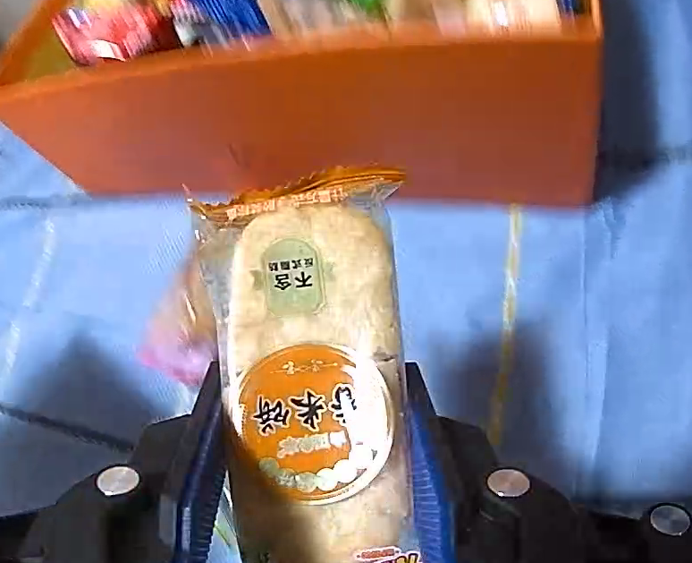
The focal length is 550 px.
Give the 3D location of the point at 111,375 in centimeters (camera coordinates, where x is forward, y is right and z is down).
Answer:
(29.7, -13.5, 5.6)

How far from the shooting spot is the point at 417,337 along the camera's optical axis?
9.87 inches

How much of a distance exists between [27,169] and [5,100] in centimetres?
17.1

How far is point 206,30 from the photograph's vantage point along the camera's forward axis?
26.7 centimetres

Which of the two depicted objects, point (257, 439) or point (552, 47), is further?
point (552, 47)

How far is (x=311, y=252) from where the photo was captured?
0.358 feet

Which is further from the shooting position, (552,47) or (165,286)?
(165,286)

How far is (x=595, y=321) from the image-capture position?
0.739 feet

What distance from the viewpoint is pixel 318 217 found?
0.112 m

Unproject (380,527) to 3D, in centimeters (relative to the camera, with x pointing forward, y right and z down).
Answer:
(9.8, 0.7, 4.7)

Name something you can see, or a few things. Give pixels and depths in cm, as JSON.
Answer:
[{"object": "orange box", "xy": [314, 113], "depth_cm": 21.8}]

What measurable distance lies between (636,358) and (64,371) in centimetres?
31.5

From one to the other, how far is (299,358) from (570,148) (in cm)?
15.5

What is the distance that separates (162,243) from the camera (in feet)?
1.056

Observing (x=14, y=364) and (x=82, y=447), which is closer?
(x=82, y=447)

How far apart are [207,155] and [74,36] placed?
0.100m

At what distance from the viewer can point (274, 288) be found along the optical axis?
10.7 cm

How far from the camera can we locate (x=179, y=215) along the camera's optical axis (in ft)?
1.070
